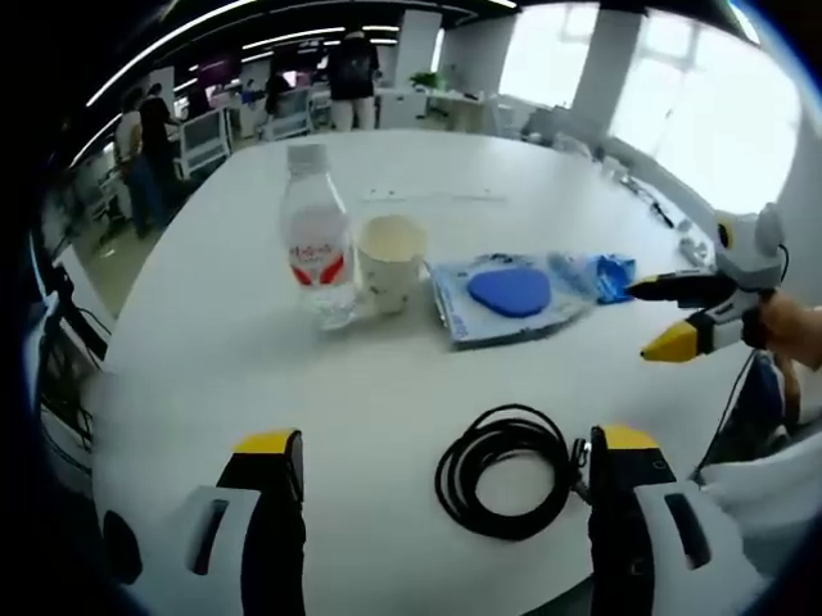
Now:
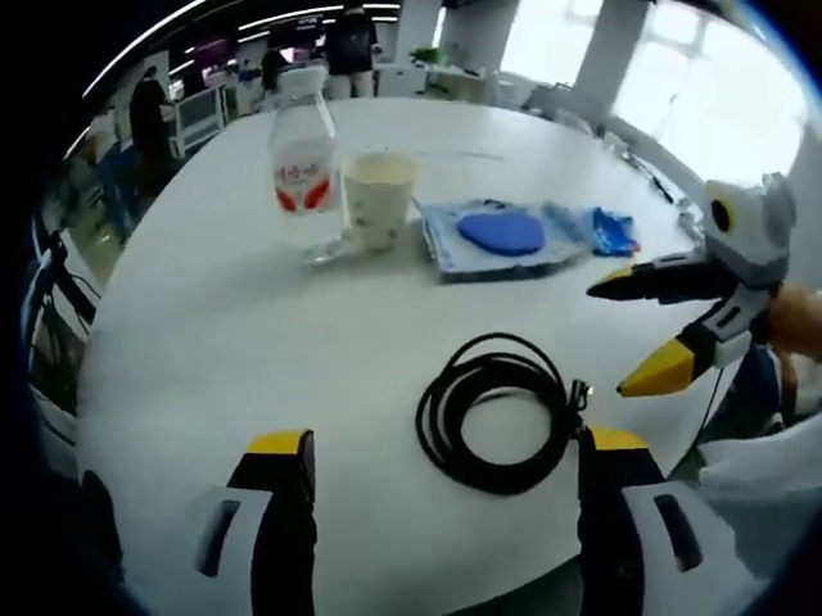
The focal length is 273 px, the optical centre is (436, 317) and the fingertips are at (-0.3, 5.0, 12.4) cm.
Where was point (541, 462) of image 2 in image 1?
[544, 513]
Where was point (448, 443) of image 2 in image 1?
[464, 500]
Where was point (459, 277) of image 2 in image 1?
[470, 344]
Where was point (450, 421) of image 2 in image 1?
[465, 481]
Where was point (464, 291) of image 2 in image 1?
[475, 357]
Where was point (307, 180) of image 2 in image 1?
[322, 258]
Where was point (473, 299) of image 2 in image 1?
[484, 364]
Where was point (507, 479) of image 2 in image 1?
[515, 528]
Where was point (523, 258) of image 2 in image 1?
[531, 319]
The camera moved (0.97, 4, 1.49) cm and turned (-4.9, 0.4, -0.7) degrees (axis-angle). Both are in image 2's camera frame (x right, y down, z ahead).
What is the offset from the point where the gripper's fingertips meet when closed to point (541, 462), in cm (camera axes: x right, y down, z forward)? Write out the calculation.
In image 1: (544, 513)
Lens distortion: too large to triangulate
Depth by eye ≈ 16.2 cm
Right of the camera ≈ 7.3 cm
Down from the camera ≈ 10.2 cm
From the fingertips = (right, down, depth) - fingertips = (7.3, 10.2, 16.2) - (-0.3, 5.0, 12.4) = (7.6, 5.2, 3.8) cm
Between the fingers? no
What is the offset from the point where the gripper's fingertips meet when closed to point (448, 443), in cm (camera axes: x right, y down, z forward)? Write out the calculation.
In image 1: (464, 500)
Lens distortion: too large to triangulate
Depth by eye ≈ 16.7 cm
Right of the camera ≈ 0.8 cm
Down from the camera ≈ 8.3 cm
From the fingertips = (right, down, depth) - fingertips = (0.8, 8.3, 16.7) - (-0.3, 5.0, 12.4) = (1.1, 3.3, 4.3) cm
Between the fingers? no
